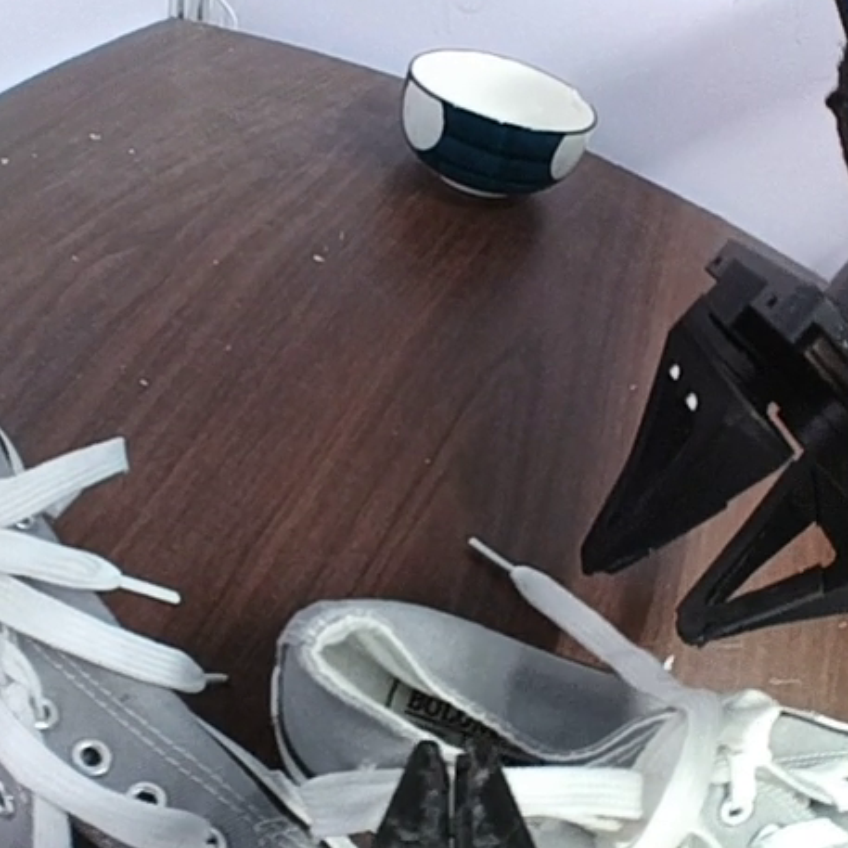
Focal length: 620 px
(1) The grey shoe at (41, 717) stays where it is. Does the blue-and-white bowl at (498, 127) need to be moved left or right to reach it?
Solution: left
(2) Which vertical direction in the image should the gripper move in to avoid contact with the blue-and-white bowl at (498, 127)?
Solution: down
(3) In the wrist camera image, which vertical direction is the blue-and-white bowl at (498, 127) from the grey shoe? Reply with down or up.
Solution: up
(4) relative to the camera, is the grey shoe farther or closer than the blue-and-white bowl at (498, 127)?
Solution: closer
